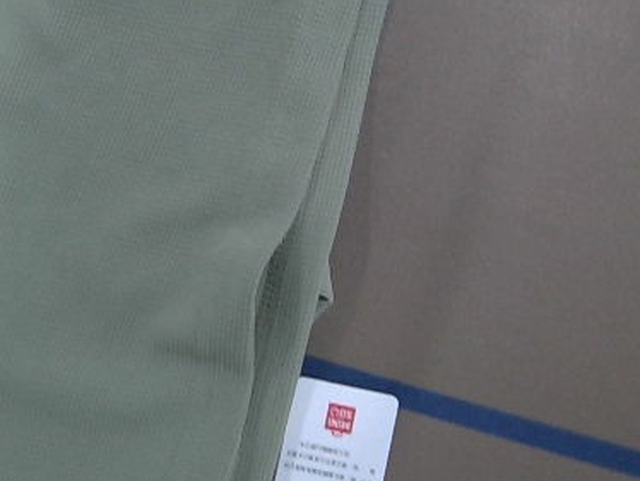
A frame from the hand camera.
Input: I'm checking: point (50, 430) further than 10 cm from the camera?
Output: Yes
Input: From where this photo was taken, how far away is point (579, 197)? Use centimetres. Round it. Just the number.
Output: 32
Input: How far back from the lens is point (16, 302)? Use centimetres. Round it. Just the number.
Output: 30
